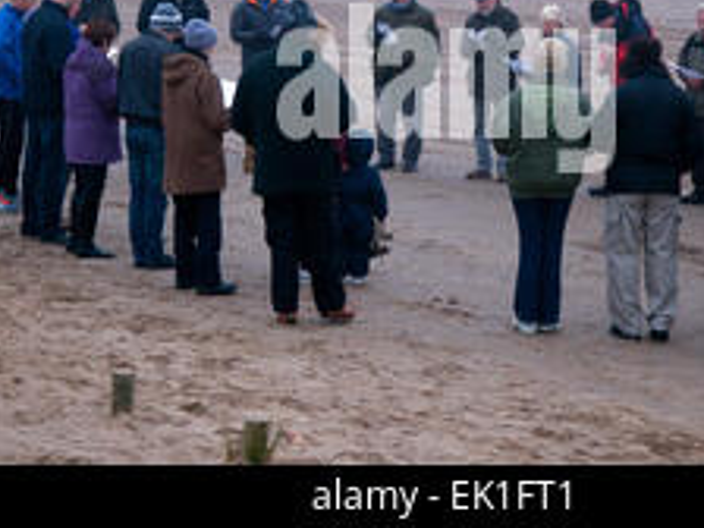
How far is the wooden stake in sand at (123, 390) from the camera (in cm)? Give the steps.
Edge pixels: (124, 370), (122, 414)
True size: about 20.9 cm
Apparent size = sqrt((124 - 122)^2 + (414 - 370)^2) = 44 px
Focal length: about 1440 px
Distance = focal length * true size / apparent size = 1440 * 20.9 / 44 = 684.0 cm
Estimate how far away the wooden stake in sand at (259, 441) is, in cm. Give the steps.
Edge pixels: (257, 419), (257, 465)
True size: about 19.3 cm
Apparent size = 465 - 419 = 46 px
Distance = focal length * true size / apparent size = 1440 * 19.3 / 46 = 604.2 cm
